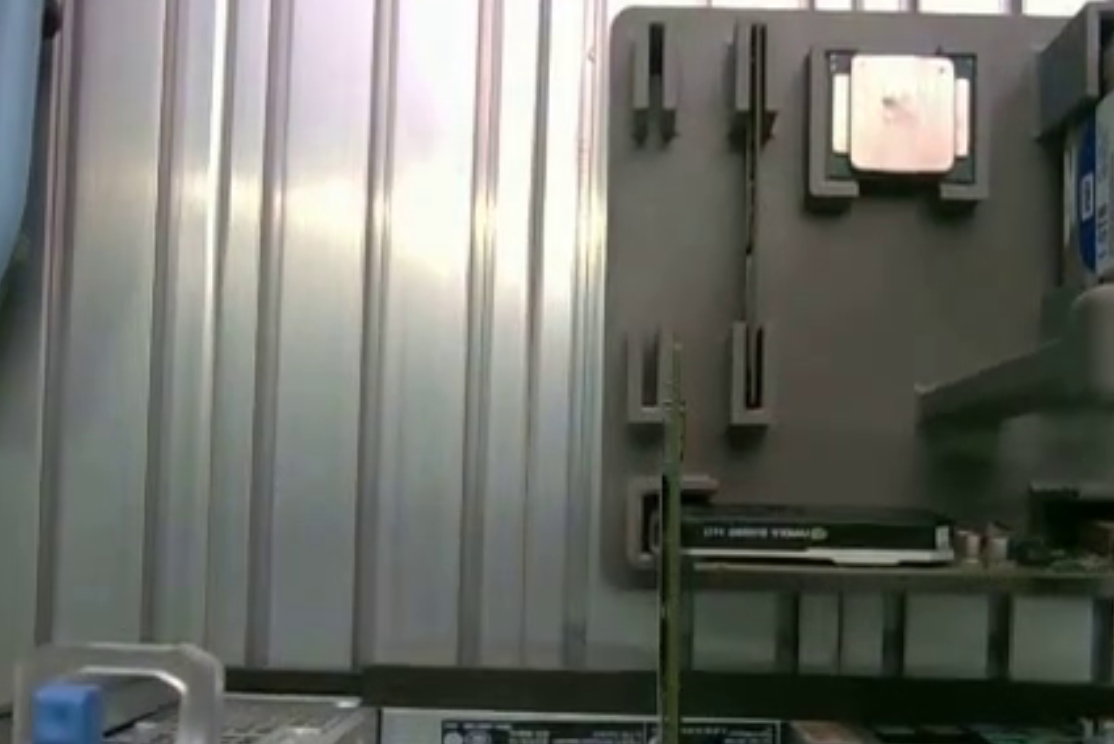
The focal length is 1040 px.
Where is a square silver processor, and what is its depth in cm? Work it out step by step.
Position in the image: (902, 95)
Edge pixels: (909, 56), (909, 172)
Apparent span = 172 - 56 = 116 px
Real span ≈ 4.3 cm
Distance = focal length · real span / apparent span = 1040 · 4.3 / 116 = 38.6 cm
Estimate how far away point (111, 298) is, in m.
0.386
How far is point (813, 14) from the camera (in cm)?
38.7
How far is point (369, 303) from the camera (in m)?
0.387
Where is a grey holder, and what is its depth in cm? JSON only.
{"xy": [190, 671], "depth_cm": 25.2}
